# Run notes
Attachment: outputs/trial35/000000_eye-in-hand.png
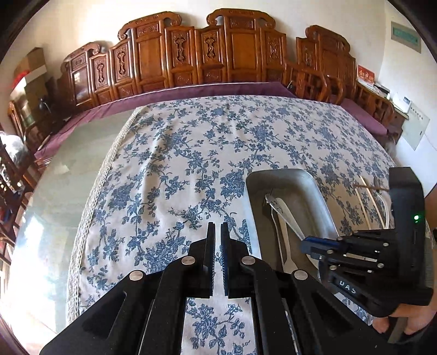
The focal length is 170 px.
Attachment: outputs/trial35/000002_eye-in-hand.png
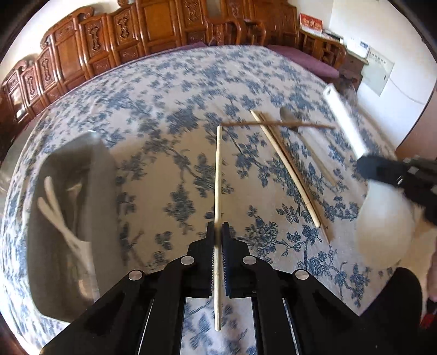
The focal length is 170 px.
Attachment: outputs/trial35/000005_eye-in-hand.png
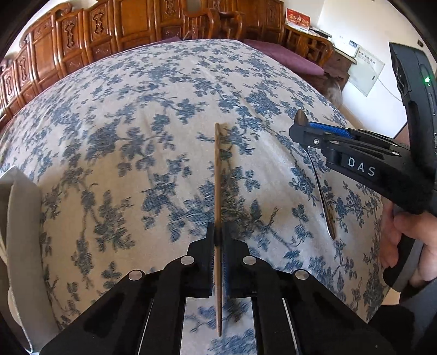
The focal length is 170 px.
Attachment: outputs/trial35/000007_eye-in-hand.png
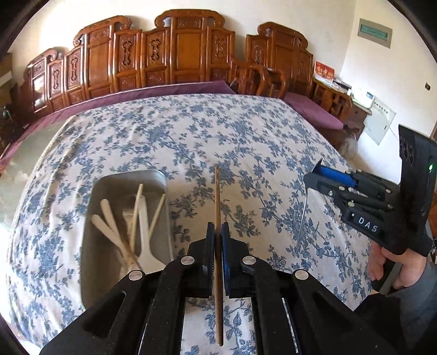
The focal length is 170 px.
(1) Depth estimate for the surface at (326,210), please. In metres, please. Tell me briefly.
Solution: Somewhere near 0.295 meters.
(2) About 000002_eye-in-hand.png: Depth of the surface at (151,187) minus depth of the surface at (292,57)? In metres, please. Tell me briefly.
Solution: Approximately -0.530 meters.
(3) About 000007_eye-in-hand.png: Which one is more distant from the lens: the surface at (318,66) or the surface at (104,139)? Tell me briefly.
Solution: The surface at (318,66).
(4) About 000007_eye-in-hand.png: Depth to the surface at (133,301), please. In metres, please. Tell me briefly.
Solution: It's roughly 0.050 meters from the lens.
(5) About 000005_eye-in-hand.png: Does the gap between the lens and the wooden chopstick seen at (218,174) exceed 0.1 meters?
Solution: yes
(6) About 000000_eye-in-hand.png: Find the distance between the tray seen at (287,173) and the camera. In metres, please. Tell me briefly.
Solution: It's about 0.276 meters away.
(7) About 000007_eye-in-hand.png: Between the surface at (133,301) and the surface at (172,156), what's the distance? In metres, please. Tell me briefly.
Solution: Estimated: 0.328 meters.
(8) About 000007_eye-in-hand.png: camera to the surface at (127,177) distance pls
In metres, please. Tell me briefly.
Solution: Its depth is about 0.240 meters.
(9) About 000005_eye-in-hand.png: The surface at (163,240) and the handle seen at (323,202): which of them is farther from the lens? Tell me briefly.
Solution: That would be the handle seen at (323,202).
